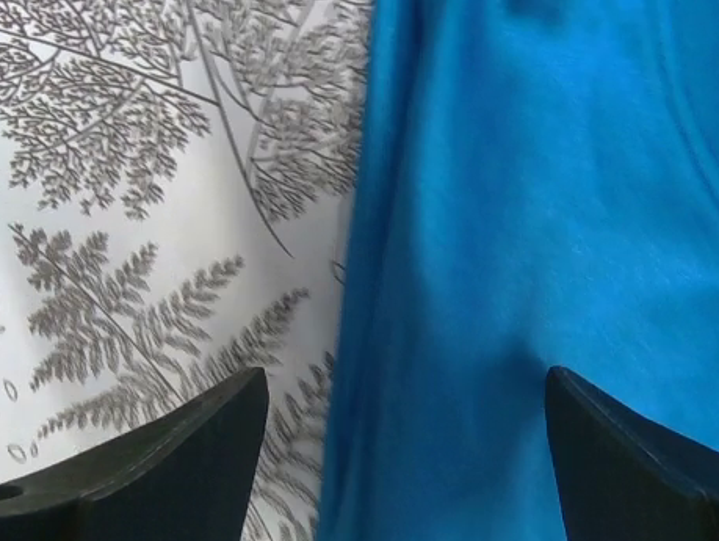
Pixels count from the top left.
Operator: Depth to the surface at (386, 394), please. In centimeters, please.
Robot: The camera is 15.1 cm from the surface at (386, 394).
Operator: Let me know the depth of the surface at (603, 524). In centimeters, please.
Robot: 9.9 cm or so.
Operator: how far between the surface at (594, 363) and the surface at (549, 303)
In centimeters, please.
Robot: Around 2.1 cm, point to point.
Operator: Give me the direct distance from the surface at (340, 33) to the surface at (386, 394). In centimeters, please.
Robot: Approximately 8.7 cm.
Operator: In this image, is the surface at (594, 363) over 30 cm away from the camera? (yes/no)
Robot: no
Operator: Estimate how far from the lens the surface at (549, 303) is. In centimeters, please.
Robot: The depth is 15.0 cm.
